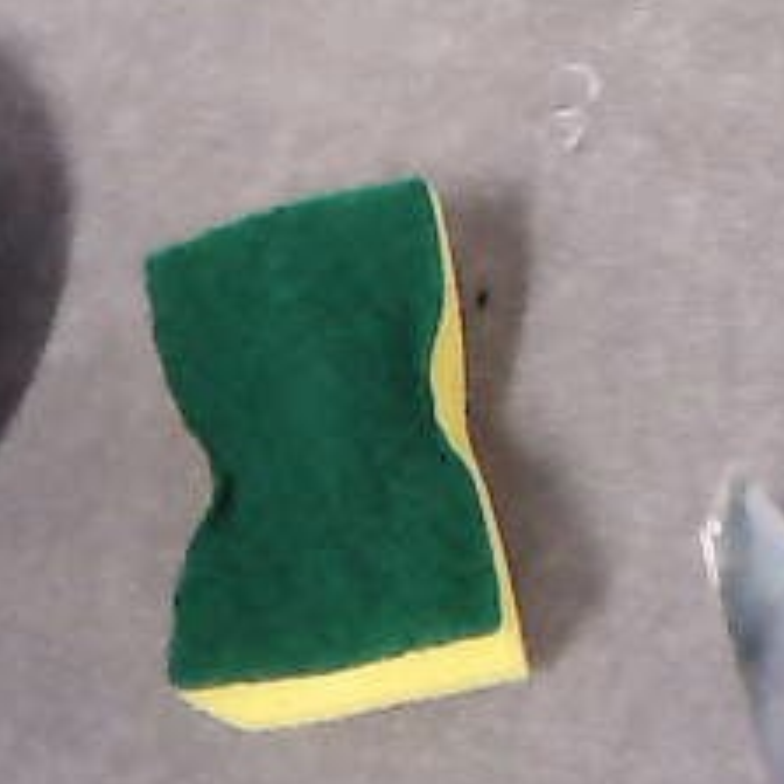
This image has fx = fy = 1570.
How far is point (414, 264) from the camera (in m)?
0.322
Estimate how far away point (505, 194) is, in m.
0.358
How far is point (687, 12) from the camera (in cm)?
36.2
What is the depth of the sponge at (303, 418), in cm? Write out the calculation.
Real span: about 10.3 cm
Edge pixels: (265, 211), (357, 713)
Apparent span = sqrt((357 - 265)^2 + (713 - 211)^2) = 510 px
Depth = focal length * real span / apparent span = 1570 * 10.3 / 510 = 31.7 cm
